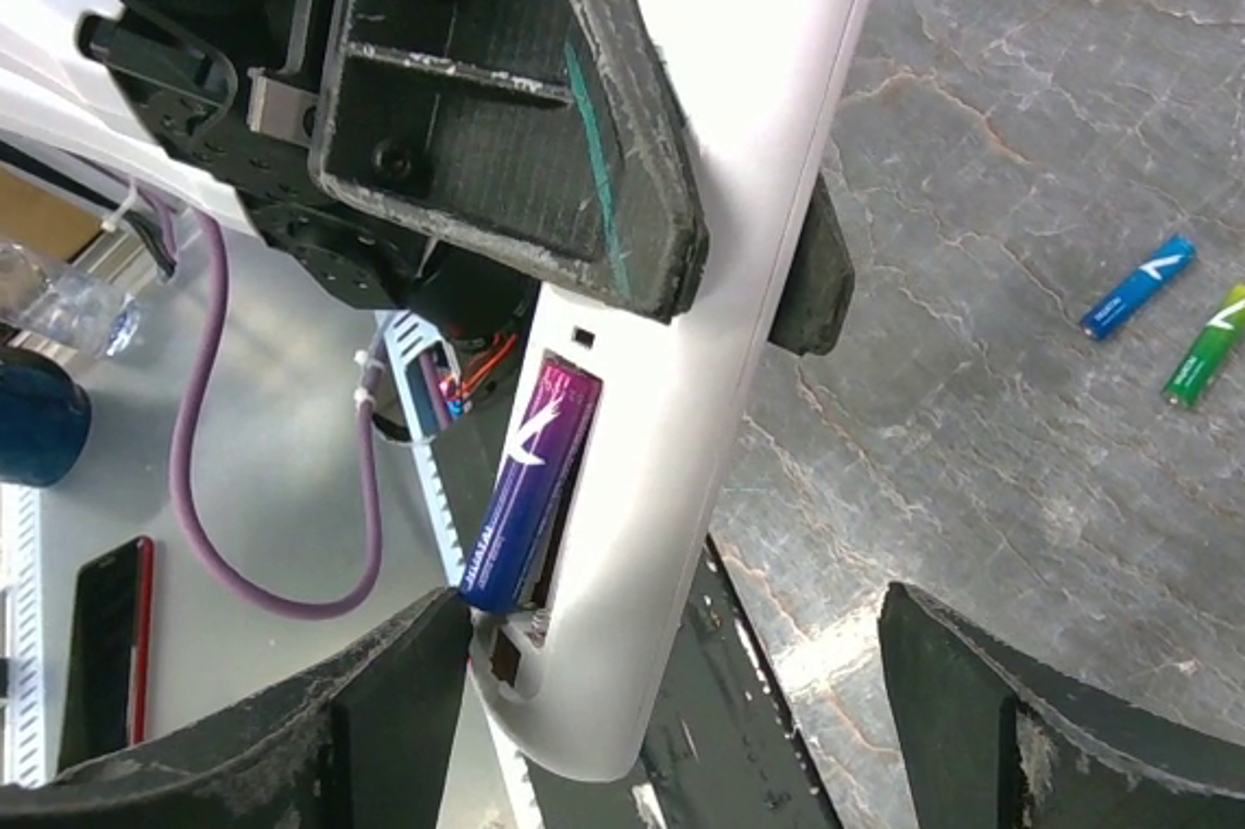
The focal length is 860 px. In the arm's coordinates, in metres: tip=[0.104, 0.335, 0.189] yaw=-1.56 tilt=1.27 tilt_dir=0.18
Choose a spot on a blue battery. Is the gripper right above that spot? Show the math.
Blue battery: at (1176, 256)
Spot straight below the gripper: (672, 603)
Offset right in the picture ≈ 0.107 m
Offset up in the picture ≈ 0.139 m
Picture right, in the arm's axes = (cos(yaw), sin(yaw)) = (cos(-1.56), sin(-1.56)) = (0.011, -1.000)
Picture up, in the arm's axes = (-sin(yaw), cos(yaw)) = (1.000, 0.011)
Move = offset right · picture right + offset up · picture up = 0.107 · (0.011, -1.000) + 0.139 · (1.000, 0.011) = (0.140, -0.105) m
New position = tip + move = (0.104, 0.335) + (0.140, -0.105) = (0.244, 0.230) m
Distance to move = √(0.140² + (-0.105)²) = 0.175 m
Lined up (within 0.02 m)? 0.175 ≥ 0.02, so no
